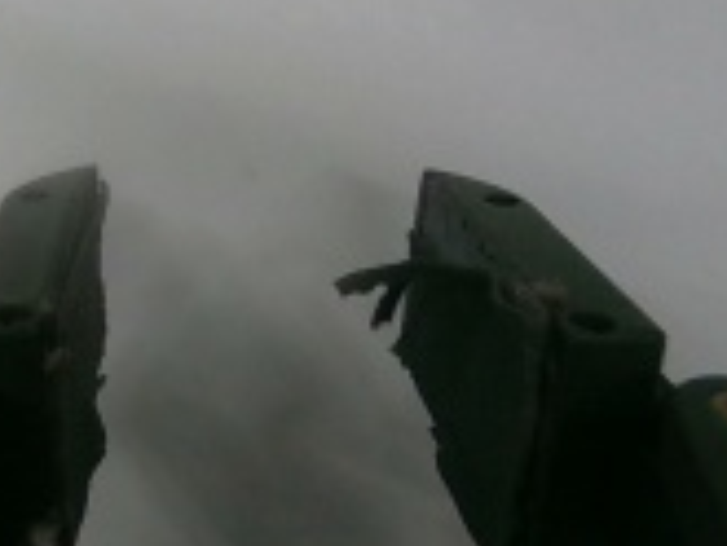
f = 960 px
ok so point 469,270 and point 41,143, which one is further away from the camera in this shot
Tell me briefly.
point 41,143

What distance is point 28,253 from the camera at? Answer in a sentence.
The camera is 3.2 inches from point 28,253.

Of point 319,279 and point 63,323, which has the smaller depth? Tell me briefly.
Should be point 63,323.

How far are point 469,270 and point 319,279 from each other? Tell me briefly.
~2.2 inches

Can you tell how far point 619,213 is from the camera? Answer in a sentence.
It's about 6.2 inches away.

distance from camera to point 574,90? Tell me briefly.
About 6.3 inches from the camera.

